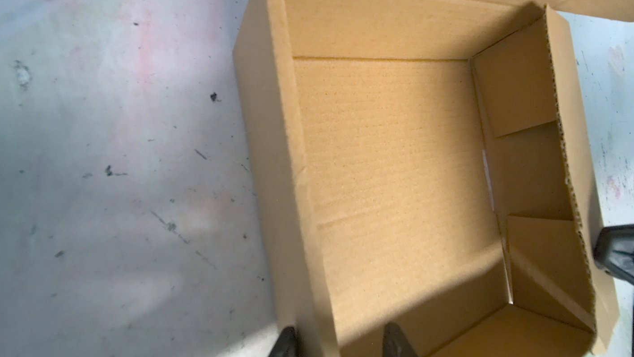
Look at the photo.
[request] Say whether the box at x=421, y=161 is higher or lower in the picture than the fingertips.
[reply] Higher.
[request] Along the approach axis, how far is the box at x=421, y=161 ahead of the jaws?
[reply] Approx. 8.5 centimeters.
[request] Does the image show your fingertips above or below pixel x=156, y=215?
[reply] Below.
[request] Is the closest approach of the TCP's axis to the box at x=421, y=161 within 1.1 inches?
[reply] no
